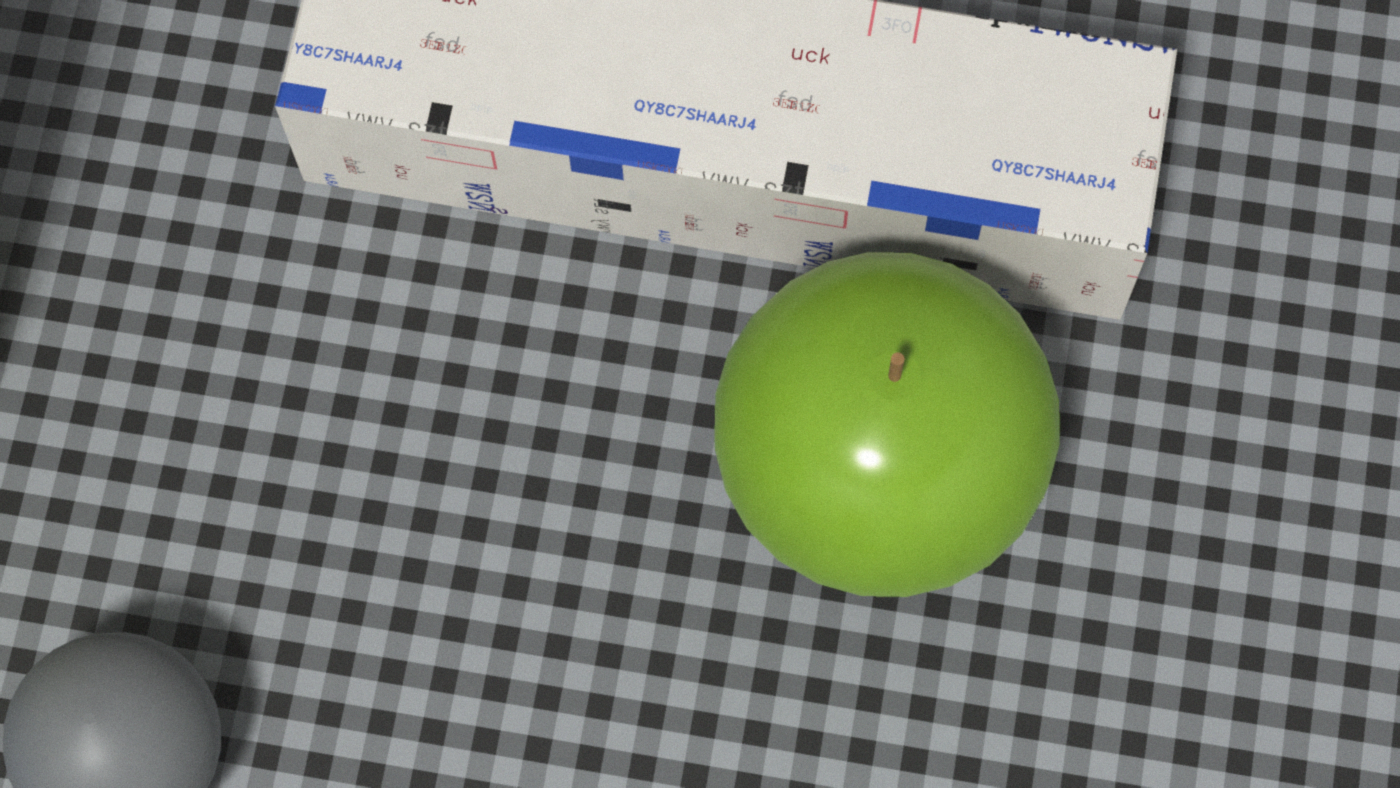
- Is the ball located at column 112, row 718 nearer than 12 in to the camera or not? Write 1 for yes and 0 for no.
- 0
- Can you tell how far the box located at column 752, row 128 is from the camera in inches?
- 22.5 in.
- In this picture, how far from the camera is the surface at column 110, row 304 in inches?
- 23.9 in.
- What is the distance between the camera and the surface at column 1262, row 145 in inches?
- 24.3 in.
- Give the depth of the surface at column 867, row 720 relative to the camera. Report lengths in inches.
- 22.7 in.
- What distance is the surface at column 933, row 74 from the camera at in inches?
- 22.7 in.
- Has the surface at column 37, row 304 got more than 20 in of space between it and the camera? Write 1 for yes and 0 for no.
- 1
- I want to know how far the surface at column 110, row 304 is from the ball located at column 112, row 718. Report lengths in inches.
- 4.3 in.
